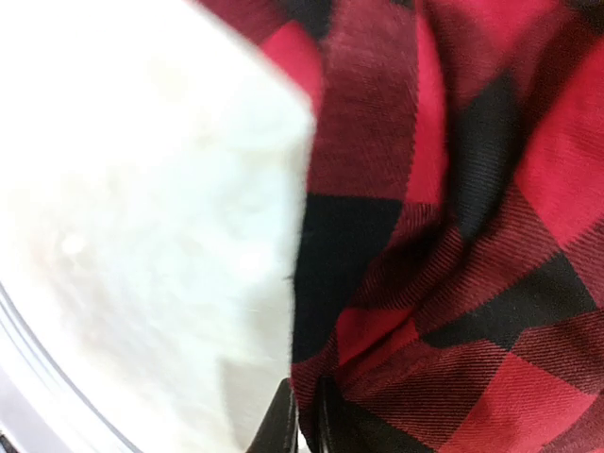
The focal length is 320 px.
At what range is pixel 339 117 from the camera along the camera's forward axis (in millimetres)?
90

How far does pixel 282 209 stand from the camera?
0.10 metres

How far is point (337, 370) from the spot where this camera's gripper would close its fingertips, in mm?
13

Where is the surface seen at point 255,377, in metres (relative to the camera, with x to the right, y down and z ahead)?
(-0.020, 0.064, 0.124)

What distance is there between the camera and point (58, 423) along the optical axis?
0.675ft

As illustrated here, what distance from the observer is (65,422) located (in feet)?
0.65

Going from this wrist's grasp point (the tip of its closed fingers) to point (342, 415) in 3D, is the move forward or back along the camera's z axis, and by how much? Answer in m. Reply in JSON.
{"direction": "back", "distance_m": 0.025}

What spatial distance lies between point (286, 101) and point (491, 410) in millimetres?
129

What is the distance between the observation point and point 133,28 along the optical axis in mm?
102

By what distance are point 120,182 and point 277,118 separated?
0.239 feet

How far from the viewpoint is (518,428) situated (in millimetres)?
88

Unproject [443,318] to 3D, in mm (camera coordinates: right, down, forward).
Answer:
(45, 30, 95)

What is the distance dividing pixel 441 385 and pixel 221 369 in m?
0.09

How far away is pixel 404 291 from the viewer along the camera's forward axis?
9.8cm

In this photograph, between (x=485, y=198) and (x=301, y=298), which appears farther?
(x=301, y=298)

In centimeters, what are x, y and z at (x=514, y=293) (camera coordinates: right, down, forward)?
(6.7, 2.2, 8.6)

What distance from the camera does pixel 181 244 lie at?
11.7 centimetres

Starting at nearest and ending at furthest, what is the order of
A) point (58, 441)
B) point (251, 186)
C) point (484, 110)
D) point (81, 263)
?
point (484, 110) < point (251, 186) < point (81, 263) < point (58, 441)

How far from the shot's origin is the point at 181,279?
121 millimetres

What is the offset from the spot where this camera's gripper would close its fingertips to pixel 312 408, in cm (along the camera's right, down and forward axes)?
(0.1, 0.0, -1.0)

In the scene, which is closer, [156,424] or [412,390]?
[412,390]

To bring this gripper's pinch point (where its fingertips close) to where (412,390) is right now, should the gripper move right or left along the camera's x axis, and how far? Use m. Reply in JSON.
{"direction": "right", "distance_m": 0.036}

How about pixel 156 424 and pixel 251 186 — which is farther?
pixel 156 424

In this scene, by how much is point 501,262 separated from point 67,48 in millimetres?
204

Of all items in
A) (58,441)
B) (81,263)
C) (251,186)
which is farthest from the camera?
(58,441)

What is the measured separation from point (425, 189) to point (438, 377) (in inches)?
2.47

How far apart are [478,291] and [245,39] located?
0.11 m
